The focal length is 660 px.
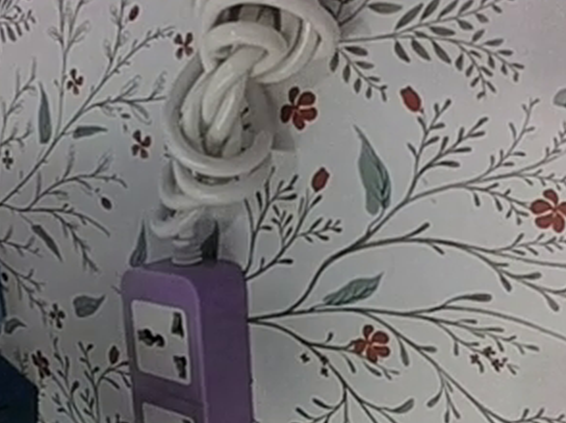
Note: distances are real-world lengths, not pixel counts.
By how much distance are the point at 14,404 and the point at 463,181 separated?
32.4 centimetres

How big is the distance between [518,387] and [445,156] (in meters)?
0.085

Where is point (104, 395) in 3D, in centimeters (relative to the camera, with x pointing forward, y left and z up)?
(36.1, 10.3, -10.5)

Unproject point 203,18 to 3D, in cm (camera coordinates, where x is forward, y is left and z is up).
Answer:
(22.6, 2.8, 6.9)

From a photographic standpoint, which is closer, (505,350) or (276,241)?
(505,350)

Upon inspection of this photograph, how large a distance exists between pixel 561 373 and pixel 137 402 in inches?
7.43

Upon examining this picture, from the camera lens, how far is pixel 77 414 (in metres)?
0.381

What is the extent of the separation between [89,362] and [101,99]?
0.152 metres

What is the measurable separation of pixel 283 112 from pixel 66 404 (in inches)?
9.71

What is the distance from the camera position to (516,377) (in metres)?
0.216

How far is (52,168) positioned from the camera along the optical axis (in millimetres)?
360

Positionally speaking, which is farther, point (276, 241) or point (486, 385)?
point (276, 241)

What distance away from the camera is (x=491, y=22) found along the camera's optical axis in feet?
0.679

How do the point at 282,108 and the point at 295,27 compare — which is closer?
the point at 295,27

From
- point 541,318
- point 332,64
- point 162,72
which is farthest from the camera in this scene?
point 162,72

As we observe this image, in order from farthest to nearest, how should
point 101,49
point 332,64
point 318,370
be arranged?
point 101,49 > point 318,370 > point 332,64

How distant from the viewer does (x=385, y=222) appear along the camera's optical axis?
0.240 meters

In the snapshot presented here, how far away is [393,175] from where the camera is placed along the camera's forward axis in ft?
0.775

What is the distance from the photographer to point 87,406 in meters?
0.375

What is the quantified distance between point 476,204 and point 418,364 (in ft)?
0.212

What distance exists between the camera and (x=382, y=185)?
0.240m

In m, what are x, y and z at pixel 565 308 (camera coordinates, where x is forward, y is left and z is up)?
(0.203, -0.094, -0.030)

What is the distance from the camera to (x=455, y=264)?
22.5cm
